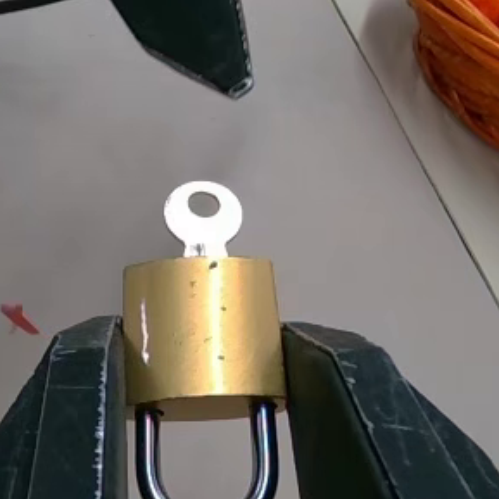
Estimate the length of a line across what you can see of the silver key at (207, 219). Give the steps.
True span: about 1.3 cm
Opposite edges: (164, 219), (242, 219)
Span in the image = 242 - 164 = 78 px
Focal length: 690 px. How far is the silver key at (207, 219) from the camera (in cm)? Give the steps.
Distance from the camera = focal length * true span / span in the image = 690 * 1.3 / 78 = 11.5 cm
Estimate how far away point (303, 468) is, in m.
0.093
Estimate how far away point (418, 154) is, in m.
0.365
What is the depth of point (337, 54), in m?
0.402
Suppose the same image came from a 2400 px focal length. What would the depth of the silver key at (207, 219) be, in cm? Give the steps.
Distance from the camera = focal length * true span / span in the image = 2400 * 1.3 / 78 = 40.0 cm
